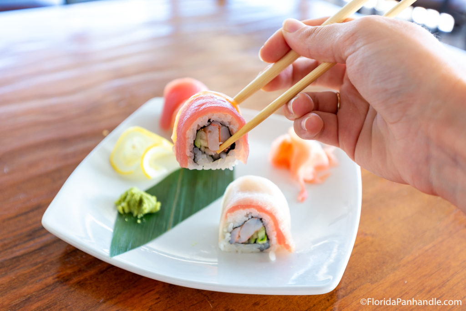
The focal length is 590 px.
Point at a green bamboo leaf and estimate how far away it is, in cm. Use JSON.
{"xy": [172, 207], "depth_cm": 38.4}
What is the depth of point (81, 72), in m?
0.540
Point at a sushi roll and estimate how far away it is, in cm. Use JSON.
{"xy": [209, 132], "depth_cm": 33.3}
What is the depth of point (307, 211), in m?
0.377
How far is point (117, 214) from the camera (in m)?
0.371
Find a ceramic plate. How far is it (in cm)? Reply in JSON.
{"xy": [200, 231], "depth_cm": 36.4}
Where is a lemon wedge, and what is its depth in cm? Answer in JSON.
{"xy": [134, 149], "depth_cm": 41.7}
